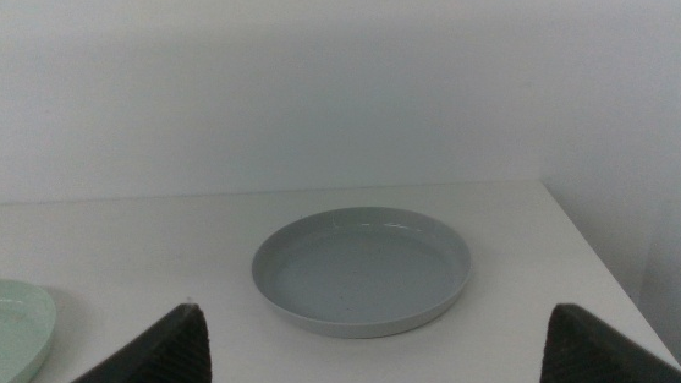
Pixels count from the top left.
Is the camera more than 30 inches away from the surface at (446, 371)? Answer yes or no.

no

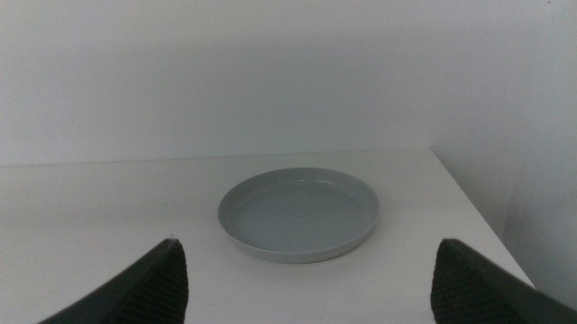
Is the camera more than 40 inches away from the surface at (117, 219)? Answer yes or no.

no

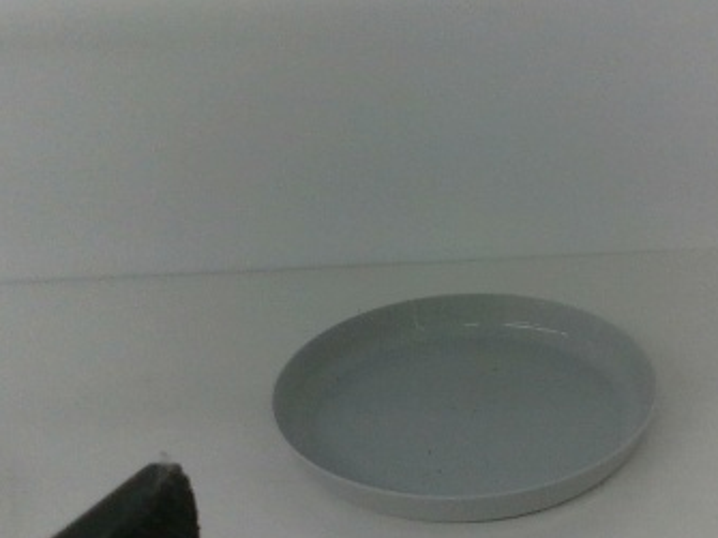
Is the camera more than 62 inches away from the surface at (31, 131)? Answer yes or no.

no

